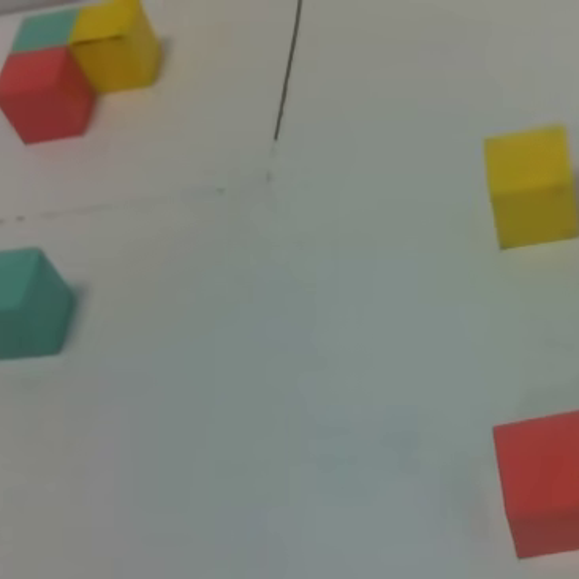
The width across the yellow cube located at (532, 181) works out to 1.6 inches.
The distance from the camera to the teal block located at (46, 30) comes out to 24.1 inches.
Between the teal cube located at (11, 301) and the red block located at (552, 465), the nearer to the camera turns out to be the red block.
